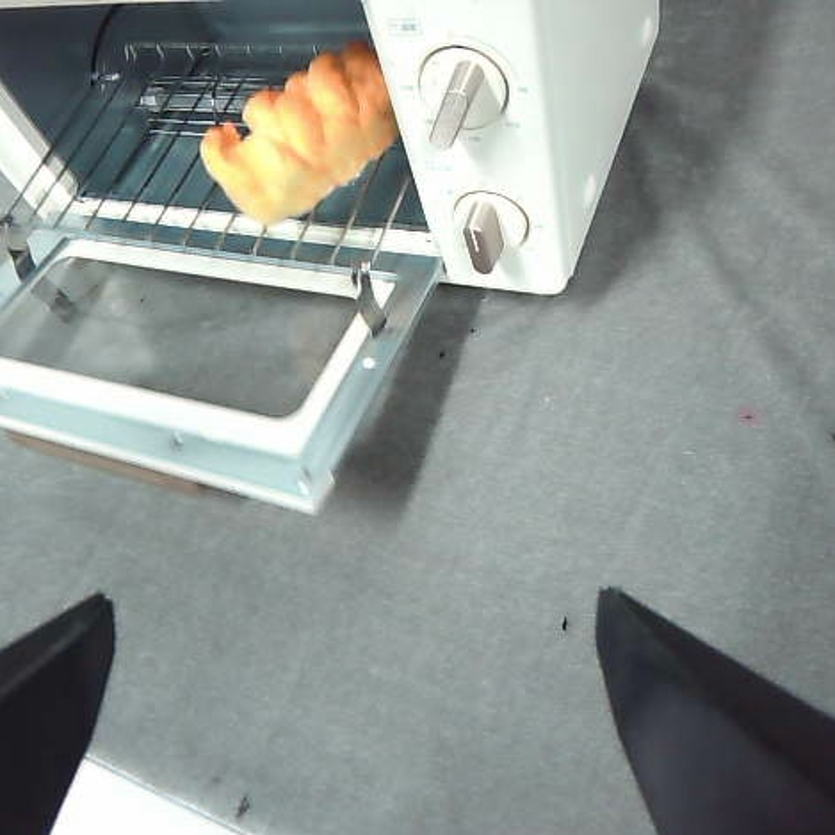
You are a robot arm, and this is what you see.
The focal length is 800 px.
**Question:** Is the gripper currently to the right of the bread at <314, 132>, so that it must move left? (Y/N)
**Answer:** Y.

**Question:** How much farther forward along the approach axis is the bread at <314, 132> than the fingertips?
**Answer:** Roughly 303 millimetres.

